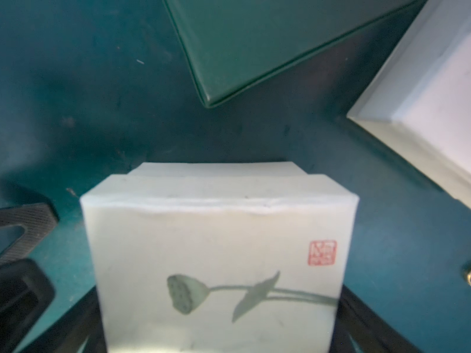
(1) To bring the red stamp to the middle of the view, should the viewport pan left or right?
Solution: right
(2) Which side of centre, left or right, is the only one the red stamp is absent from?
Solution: left
